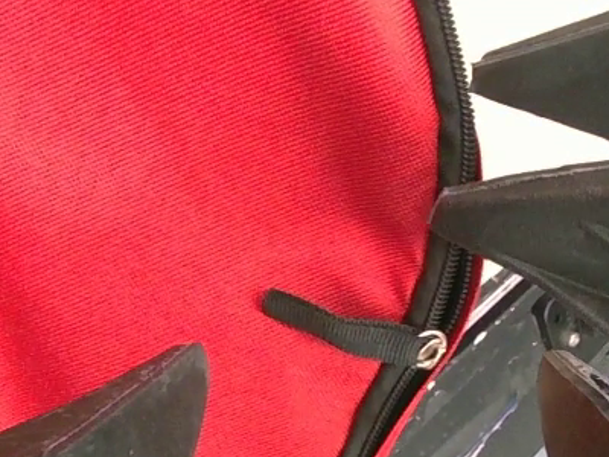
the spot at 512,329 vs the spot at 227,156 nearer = The spot at 227,156.
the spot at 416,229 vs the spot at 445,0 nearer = The spot at 445,0.
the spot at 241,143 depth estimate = 18.2 cm.
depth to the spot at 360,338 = 18.0 cm.
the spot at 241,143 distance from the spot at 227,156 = 0.5 cm.
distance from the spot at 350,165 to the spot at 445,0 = 4.7 cm.
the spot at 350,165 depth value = 17.4 cm.
